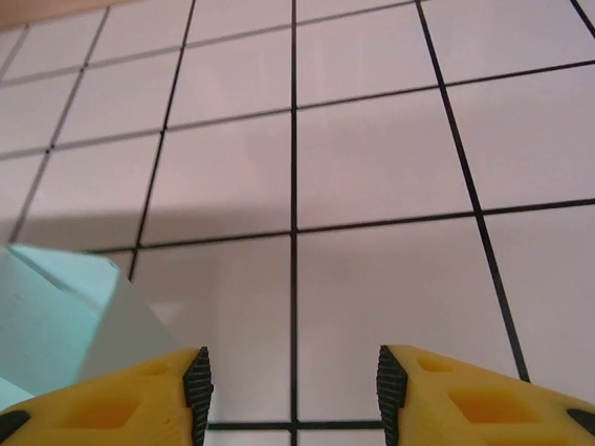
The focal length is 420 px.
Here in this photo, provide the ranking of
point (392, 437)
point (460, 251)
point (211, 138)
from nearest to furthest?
point (392, 437), point (460, 251), point (211, 138)

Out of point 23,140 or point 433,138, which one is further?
point 23,140

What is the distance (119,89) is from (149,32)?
77 millimetres

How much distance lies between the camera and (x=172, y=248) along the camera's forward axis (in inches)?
9.78

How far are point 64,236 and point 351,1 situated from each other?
0.289 metres

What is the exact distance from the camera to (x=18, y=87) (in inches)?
14.99

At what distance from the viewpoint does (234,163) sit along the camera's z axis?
274mm

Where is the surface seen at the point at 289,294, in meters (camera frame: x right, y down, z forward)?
(-0.004, 0.038, 0.218)

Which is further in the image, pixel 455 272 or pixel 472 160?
pixel 472 160

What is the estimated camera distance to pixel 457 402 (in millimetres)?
67

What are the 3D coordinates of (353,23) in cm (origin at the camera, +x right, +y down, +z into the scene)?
(4.4, -15.9, 32.6)

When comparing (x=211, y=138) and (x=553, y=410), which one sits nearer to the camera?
(x=553, y=410)

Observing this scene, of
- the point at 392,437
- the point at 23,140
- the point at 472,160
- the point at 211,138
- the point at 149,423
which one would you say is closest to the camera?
the point at 149,423

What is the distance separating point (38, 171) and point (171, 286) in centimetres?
16.8

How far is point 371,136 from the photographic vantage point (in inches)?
10.36

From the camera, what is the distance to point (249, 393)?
19.6 centimetres

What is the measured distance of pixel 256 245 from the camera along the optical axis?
23.8cm

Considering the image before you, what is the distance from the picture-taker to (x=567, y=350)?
180 millimetres

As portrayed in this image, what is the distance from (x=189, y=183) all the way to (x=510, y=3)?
26.6 cm

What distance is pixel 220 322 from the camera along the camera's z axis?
218 mm

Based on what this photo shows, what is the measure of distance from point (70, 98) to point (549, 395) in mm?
397

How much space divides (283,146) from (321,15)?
14.2 centimetres

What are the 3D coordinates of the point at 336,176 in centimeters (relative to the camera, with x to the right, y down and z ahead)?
(2.4, -2.8, 25.2)
